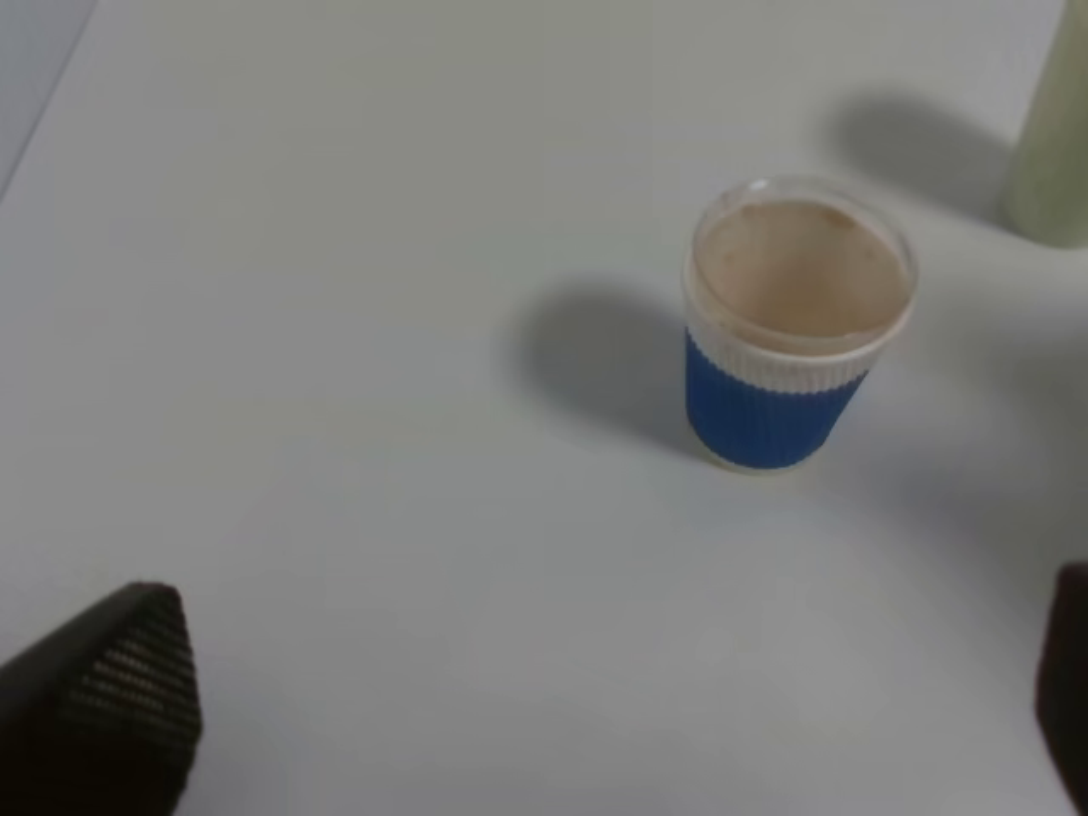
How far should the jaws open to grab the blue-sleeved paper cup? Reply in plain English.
Close to 6.9 centimeters.

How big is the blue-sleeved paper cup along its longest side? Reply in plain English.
Looks like 10.6 centimeters.

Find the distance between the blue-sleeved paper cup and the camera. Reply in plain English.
Depth: 32.7 centimeters.

